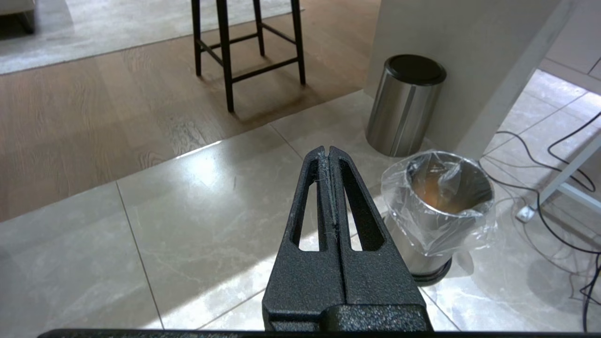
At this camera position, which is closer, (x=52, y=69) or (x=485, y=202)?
(x=485, y=202)

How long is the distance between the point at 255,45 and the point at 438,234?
161.2 cm

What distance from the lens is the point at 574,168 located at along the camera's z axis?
82.7 centimetres

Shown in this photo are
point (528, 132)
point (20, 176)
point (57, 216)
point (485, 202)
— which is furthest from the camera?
point (528, 132)

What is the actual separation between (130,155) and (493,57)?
1.288 metres

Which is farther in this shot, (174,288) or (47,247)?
(47,247)

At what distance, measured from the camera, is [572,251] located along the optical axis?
0.921m

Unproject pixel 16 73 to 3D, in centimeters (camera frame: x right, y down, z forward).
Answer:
(-147.9, -53.6, 155.7)

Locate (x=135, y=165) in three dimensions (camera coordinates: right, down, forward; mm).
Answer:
(-613, -40, 1116)

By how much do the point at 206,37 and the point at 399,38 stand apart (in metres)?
1.258

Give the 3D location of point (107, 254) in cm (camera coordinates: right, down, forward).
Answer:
(-55.7, 22.2, 86.6)

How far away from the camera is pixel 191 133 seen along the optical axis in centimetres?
125.6

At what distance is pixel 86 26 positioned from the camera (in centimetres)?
195.9

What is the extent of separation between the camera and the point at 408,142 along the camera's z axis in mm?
1121

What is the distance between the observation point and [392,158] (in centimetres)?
117.6

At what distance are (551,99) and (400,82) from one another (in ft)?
3.472

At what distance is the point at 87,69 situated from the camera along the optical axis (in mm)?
1617

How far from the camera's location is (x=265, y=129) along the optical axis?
128.4cm

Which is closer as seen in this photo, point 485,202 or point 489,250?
point 485,202

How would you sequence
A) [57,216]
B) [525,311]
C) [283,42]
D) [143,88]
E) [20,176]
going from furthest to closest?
[283,42], [143,88], [20,176], [57,216], [525,311]

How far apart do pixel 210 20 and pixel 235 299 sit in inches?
76.23

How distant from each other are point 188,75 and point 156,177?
0.743m

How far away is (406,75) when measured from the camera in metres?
0.980
